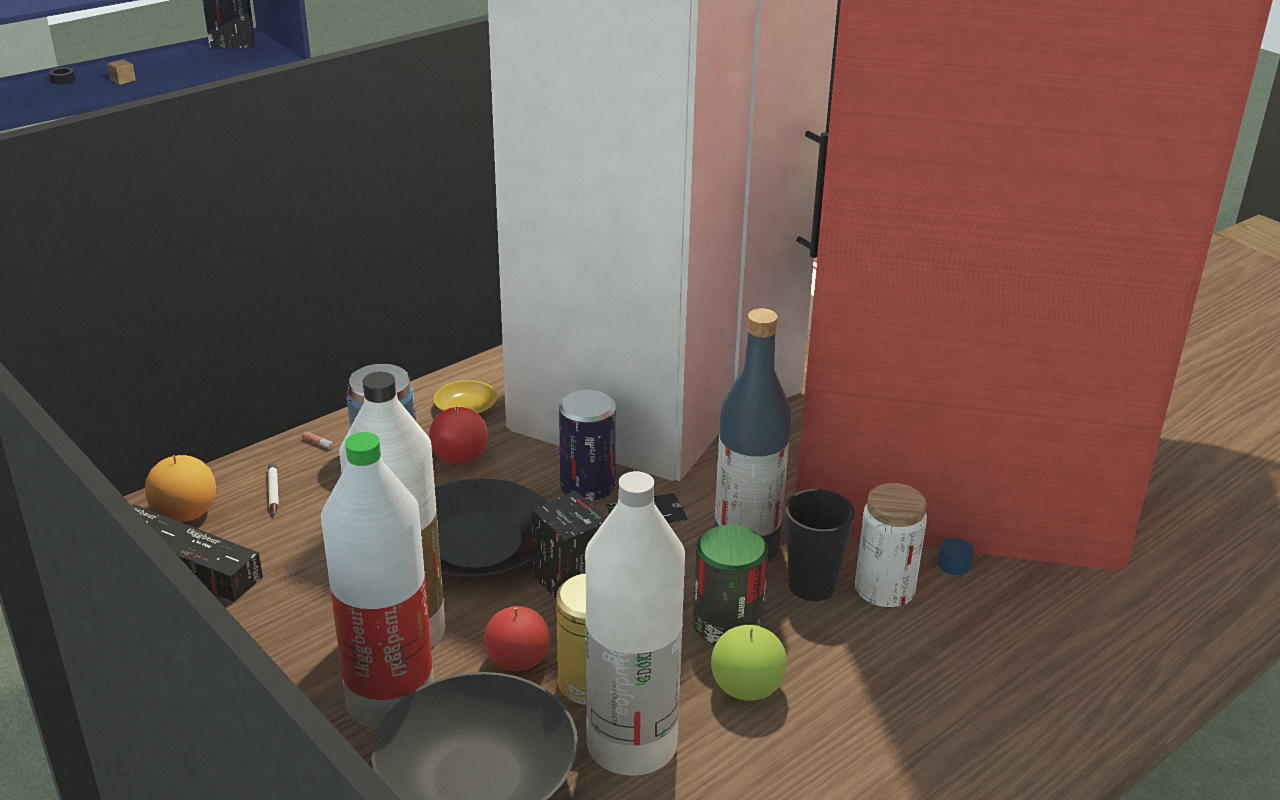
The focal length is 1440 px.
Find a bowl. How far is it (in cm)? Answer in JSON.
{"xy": [466, 396], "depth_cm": 189.4}
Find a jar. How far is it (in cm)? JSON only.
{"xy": [891, 545], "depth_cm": 151.0}
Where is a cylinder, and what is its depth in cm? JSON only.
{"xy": [955, 556], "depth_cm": 160.1}
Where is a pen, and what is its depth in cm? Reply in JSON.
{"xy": [273, 487], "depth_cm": 171.1}
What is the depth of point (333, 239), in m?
2.052
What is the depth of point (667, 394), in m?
1.689
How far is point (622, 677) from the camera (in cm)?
129.2
